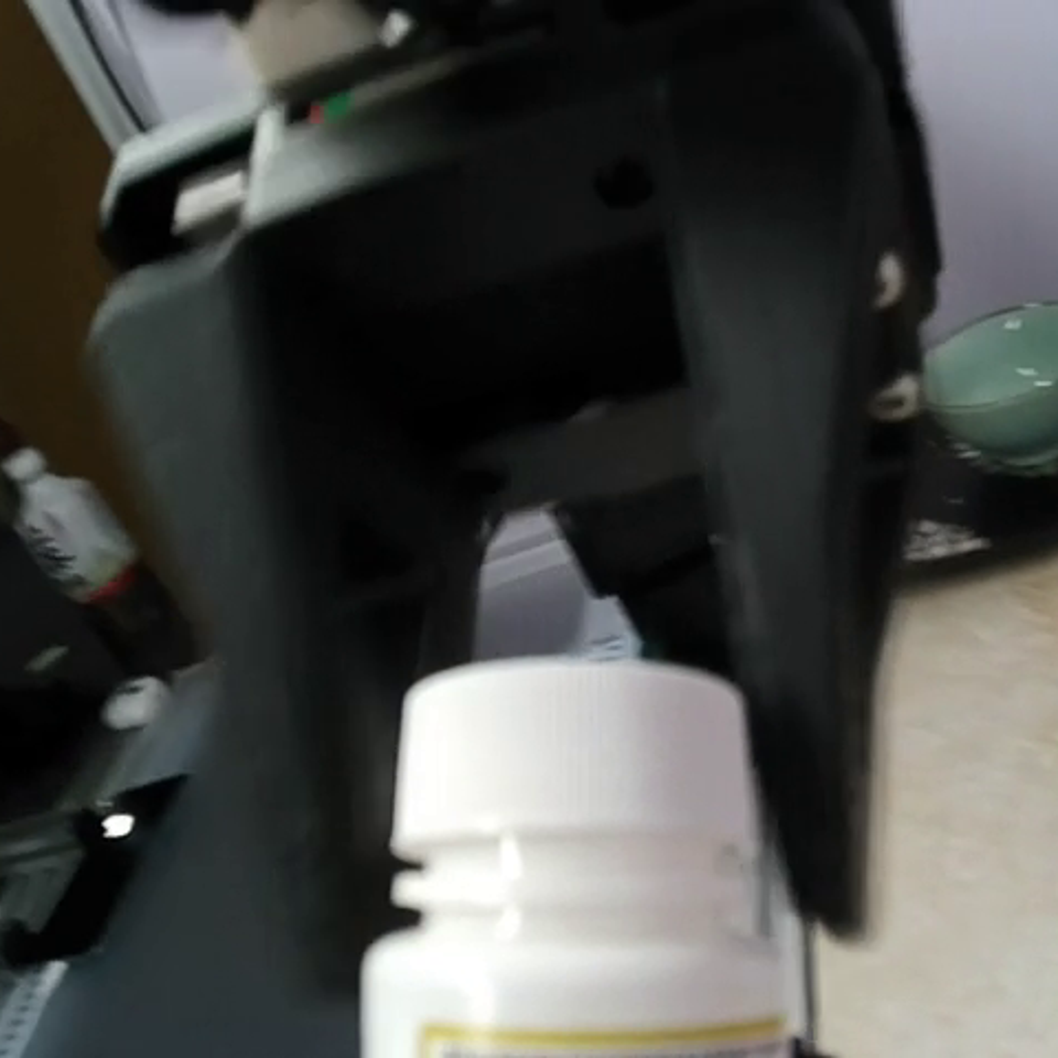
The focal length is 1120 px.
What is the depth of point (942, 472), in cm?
65.5
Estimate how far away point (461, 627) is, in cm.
15.3
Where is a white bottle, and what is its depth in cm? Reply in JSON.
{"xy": [578, 816], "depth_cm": 7.7}
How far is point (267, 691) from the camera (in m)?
0.11
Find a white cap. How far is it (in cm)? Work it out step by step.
Location: (514, 748)
Edge pixels: (399, 761), (745, 750)
Span in the image = √((745 - 399)² + (761 - 750)²) = 346 px
True span ≈ 2.7 cm
Distance from the camera = focal length · true span / span in the image = 1120 · 2.7 / 346 = 8.7 cm
